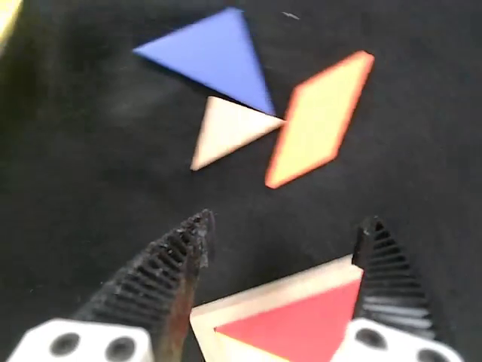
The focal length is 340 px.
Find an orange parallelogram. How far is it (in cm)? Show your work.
Position in the image: (321, 116)
Edges: (288, 108), (346, 131)
Span in the image = sqrt((346 - 288)^2 + (131 - 108)^2) = 62 px
Actual span ≈ 3.3 cm
Distance = focal length * actual span / span in the image = 340 * 3.3 / 62 = 18.1 cm
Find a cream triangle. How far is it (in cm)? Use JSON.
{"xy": [226, 127], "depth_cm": 16.3}
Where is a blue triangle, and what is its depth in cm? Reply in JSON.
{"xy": [215, 56], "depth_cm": 15.1}
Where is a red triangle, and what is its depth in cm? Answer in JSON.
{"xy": [302, 324], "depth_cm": 19.5}
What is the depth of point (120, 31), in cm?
15.0
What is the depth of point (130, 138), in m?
0.162
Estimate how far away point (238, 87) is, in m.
0.157
